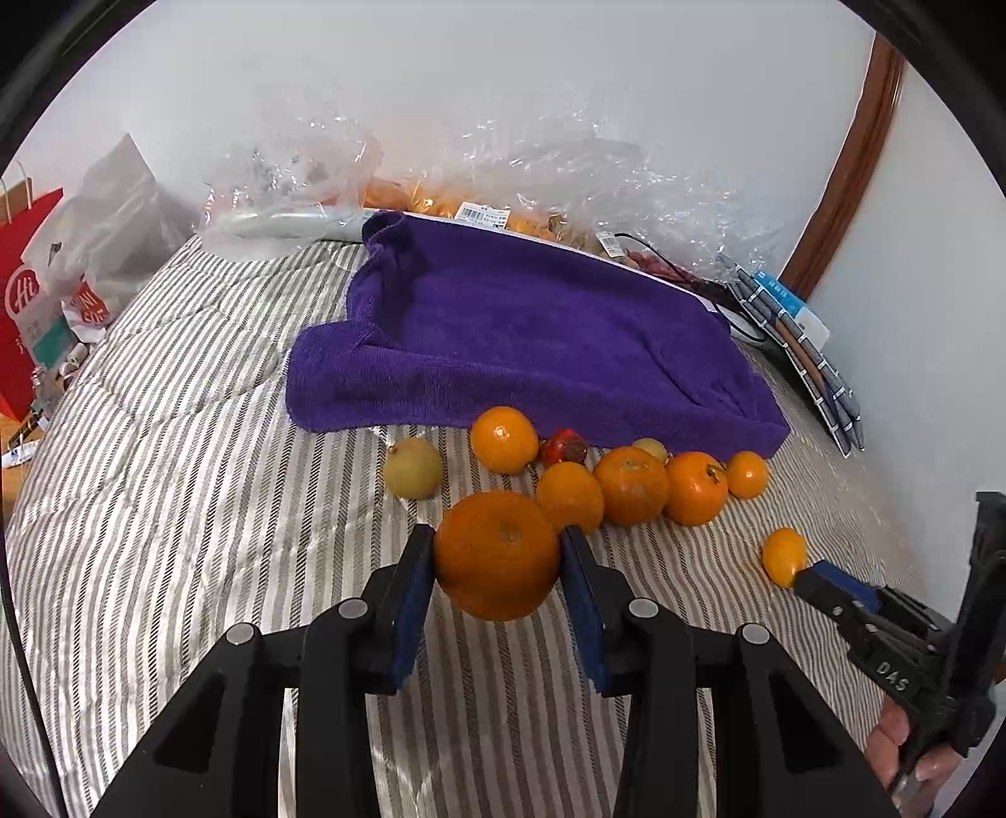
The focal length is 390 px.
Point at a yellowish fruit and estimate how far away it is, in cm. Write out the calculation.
Position in the image: (414, 467)
Endpoints: (412, 438), (412, 499)
Size in the image = 499 - 438 = 61 px
Actual size ≈ 2.7 cm
Distance from the camera = focal length × actual size / size in the image = 390 × 2.7 / 61 = 17.3 cm
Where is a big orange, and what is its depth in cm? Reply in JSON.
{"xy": [630, 476], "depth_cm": 18.0}
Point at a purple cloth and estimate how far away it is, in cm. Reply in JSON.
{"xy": [463, 322], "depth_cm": 26.5}
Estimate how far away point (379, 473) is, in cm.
17.7
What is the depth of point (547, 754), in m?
0.11
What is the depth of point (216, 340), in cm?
20.1
